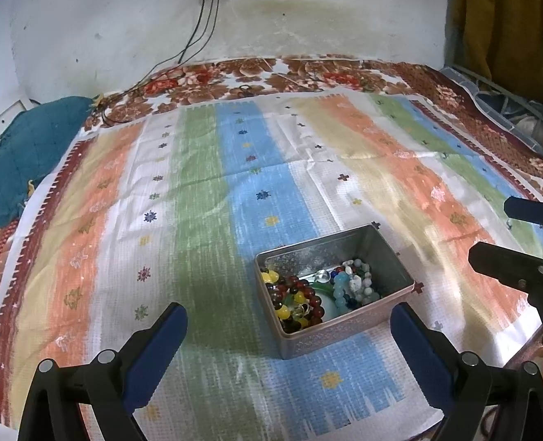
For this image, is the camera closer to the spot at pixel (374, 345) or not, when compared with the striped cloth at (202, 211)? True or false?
true
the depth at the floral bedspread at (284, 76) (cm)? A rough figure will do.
Around 83 centimeters.
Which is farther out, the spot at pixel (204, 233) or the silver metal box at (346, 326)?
It would be the spot at pixel (204, 233).
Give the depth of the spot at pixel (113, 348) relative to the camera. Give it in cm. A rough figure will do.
Depth: 22 centimeters.
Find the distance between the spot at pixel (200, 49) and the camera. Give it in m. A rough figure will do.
The camera is 0.81 meters from the spot at pixel (200, 49).
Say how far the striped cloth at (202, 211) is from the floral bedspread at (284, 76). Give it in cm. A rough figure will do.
71 centimeters
